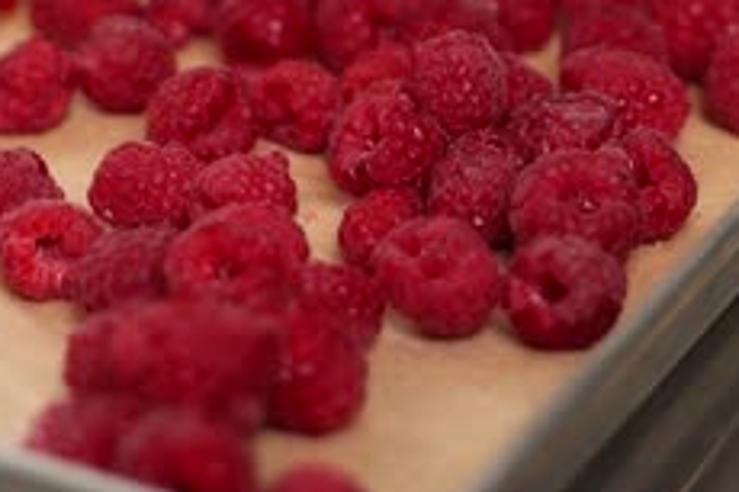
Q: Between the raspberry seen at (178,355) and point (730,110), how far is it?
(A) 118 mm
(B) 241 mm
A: (A) 118 mm
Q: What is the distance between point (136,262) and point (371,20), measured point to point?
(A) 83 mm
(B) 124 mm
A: (A) 83 mm
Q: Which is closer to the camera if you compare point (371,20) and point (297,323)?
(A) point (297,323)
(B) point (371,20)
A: (A) point (297,323)
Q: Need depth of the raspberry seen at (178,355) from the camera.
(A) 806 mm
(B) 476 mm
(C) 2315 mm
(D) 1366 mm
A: (B) 476 mm
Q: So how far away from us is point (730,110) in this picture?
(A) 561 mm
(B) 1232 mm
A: (A) 561 mm
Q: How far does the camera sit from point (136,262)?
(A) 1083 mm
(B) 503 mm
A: (B) 503 mm
